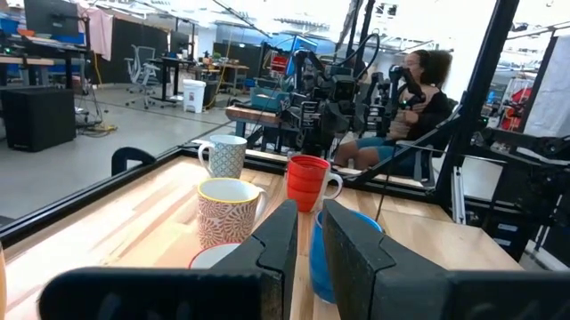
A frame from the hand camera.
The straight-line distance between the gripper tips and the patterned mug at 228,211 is 28.3 cm.
